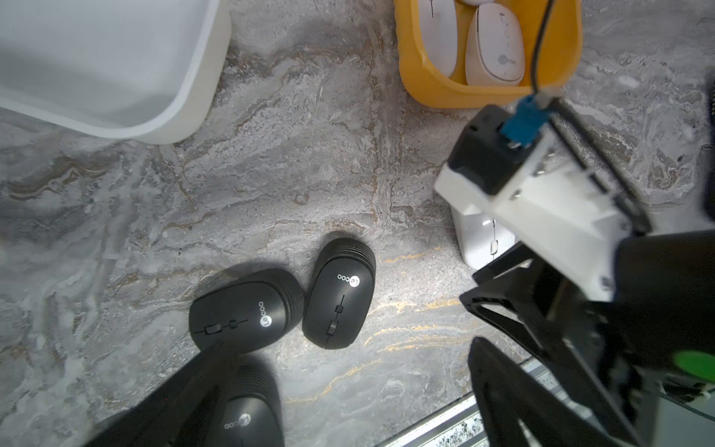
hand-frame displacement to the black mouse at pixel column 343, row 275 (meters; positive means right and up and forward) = [-0.008, -0.056, 0.111]
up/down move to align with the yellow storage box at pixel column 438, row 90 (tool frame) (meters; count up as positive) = 0.080
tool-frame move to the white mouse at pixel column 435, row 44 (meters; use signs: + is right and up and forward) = [0.082, 0.117, 0.229]
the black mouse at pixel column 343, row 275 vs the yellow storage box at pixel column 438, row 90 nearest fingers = black mouse
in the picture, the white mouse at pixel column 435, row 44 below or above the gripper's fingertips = above
